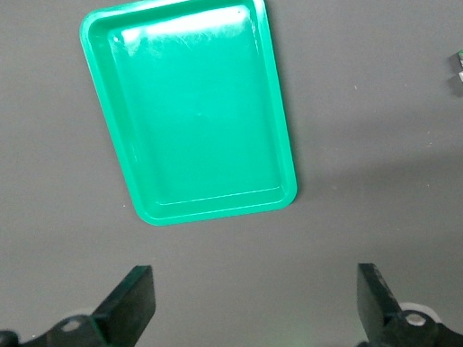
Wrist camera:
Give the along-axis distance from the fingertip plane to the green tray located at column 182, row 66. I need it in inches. 14.5
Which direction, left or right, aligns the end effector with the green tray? left
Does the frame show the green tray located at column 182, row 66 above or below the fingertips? above
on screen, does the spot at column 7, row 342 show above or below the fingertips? below
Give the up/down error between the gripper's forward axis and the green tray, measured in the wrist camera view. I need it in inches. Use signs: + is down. -6.5
